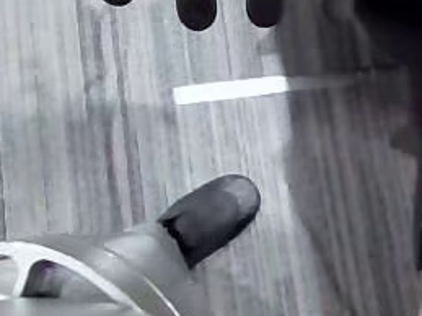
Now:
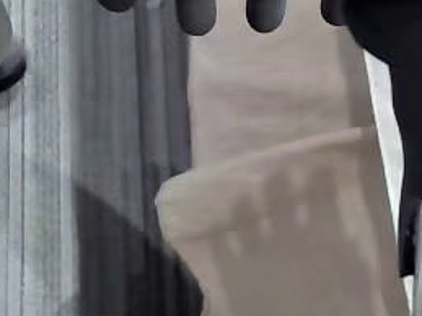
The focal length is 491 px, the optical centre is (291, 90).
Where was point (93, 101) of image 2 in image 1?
out of view
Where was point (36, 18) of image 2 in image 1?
out of view
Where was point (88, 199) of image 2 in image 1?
out of view
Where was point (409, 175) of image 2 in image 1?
on the gripper
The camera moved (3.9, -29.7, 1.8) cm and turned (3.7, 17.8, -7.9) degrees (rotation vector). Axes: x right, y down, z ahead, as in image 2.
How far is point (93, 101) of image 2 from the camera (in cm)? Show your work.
Same point in image 1: out of view, so can't triangulate
Depth by eye ~ 64.0 cm
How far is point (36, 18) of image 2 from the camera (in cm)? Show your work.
Same point in image 1: out of view, so can't triangulate
Depth by eye ~ 63.3 cm
